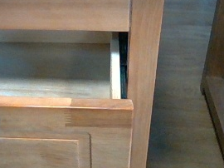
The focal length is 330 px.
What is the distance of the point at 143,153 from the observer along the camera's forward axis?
531 mm

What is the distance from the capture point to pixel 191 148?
31.08 inches

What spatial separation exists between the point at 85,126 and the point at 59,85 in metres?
0.184

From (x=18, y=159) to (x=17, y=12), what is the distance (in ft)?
0.544

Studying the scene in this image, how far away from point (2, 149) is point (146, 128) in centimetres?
22.9

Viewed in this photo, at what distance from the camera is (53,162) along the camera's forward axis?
34.1cm

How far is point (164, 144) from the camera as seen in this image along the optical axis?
2.620 feet

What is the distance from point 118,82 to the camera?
15.31 inches

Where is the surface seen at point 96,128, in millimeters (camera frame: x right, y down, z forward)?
(-14, 40, 312)

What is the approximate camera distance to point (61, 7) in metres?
0.373

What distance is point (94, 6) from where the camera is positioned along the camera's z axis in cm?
37.3

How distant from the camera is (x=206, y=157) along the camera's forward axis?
76.9 centimetres

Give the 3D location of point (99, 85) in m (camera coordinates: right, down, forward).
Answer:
(-0.019, 0.001, 0.484)

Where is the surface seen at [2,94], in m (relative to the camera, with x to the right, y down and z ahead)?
(-0.156, 0.014, 0.465)

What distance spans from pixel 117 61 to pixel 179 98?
54.3cm

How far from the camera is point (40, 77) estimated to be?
1.631 ft

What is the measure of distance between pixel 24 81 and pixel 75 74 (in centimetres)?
7.6
